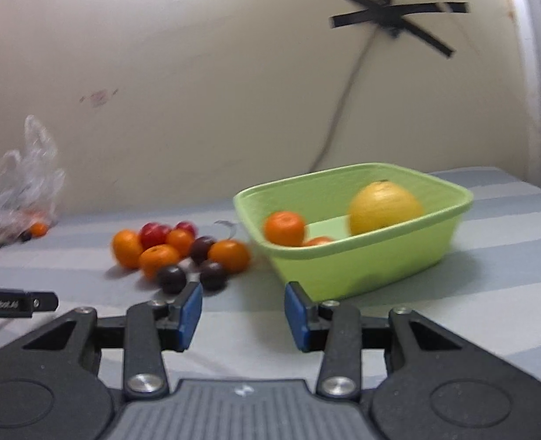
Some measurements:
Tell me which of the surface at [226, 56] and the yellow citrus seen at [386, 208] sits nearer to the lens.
The yellow citrus seen at [386, 208]
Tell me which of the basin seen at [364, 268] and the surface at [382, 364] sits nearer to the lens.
The surface at [382, 364]
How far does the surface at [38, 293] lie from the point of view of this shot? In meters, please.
0.214 meters
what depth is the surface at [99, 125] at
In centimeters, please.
50.4 centimeters
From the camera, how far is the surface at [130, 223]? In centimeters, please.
47.4 centimeters
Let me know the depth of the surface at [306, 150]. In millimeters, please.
487 millimeters
